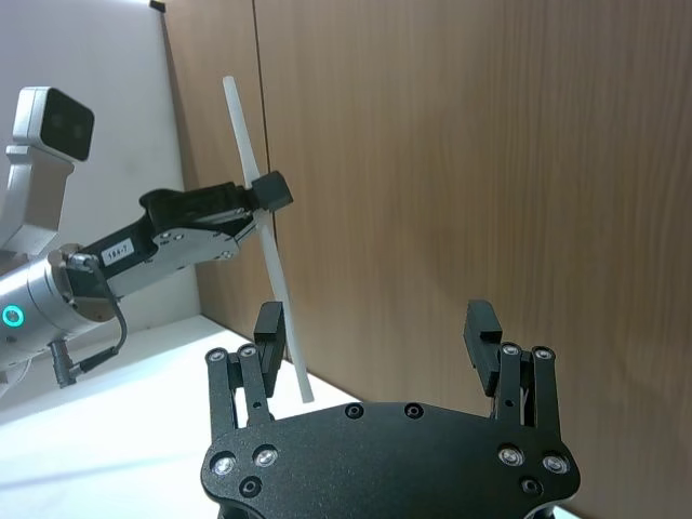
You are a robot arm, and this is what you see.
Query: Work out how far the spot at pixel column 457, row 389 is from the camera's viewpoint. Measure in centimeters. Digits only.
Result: 47.1
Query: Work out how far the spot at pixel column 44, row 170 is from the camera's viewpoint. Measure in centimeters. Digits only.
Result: 29.3
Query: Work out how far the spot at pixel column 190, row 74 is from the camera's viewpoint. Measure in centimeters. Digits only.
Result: 80.4
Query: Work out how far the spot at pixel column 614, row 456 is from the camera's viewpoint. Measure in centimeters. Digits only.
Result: 35.6
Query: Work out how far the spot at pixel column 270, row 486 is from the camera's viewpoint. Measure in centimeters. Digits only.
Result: 9.9
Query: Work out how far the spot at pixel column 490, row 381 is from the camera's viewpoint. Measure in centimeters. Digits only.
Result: 15.4
